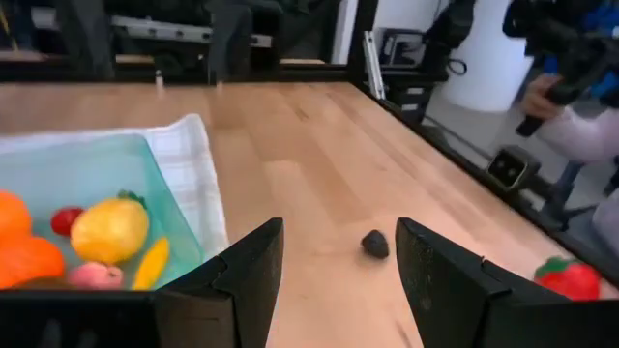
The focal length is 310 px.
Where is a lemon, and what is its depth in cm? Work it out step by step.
Location: (110, 226)
Edges: (109, 199), (109, 264)
Size in pixels = 264 - 199 = 65 px
Real size ≈ 4.9 cm
Distance = focal length * real size / size in pixels = 310 * 4.9 / 65 = 23.4 cm
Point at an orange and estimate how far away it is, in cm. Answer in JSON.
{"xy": [15, 220], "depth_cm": 22.9}
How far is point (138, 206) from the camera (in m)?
0.253
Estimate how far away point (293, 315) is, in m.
0.235
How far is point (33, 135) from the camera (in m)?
0.385
